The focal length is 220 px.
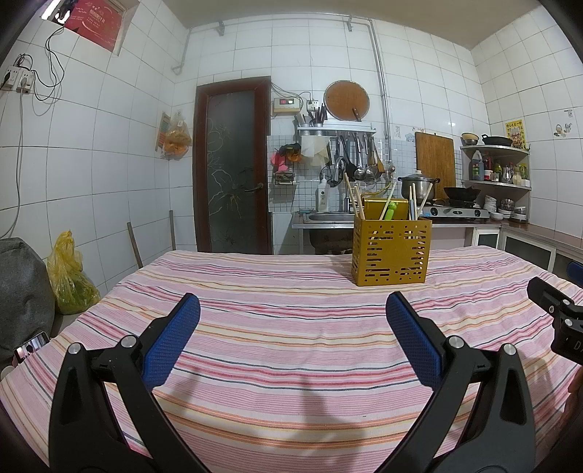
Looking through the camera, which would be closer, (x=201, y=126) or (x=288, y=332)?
(x=288, y=332)

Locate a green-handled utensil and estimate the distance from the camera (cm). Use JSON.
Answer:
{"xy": [390, 210], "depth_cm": 44.0}

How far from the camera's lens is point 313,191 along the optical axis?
66.06 inches

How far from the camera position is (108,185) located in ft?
3.24

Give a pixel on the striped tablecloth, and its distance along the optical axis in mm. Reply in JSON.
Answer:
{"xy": [277, 327], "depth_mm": 285}

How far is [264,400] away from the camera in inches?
6.46

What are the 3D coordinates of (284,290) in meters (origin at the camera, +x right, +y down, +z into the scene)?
(-0.014, 0.105, 0.396)

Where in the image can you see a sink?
(328, 217)

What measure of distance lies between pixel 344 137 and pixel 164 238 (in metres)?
1.63

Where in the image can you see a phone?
[31, 350]

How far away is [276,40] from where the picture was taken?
144.1 centimetres

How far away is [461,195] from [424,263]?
134.3cm

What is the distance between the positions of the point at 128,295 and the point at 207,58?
210.9 cm

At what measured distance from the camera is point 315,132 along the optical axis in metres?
1.53

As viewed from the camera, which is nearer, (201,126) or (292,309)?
(292,309)

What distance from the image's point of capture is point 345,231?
120.5 cm

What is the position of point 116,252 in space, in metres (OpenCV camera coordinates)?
(-1.077, 0.124, 1.074)

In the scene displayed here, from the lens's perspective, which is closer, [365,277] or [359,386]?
[359,386]

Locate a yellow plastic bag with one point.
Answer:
(69, 277)

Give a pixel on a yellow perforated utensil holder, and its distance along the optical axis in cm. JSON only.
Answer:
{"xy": [390, 250], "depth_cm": 39.7}

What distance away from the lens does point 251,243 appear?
181.0 cm

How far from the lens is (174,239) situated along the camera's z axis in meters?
1.79

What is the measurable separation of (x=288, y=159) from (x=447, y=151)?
1.43 m
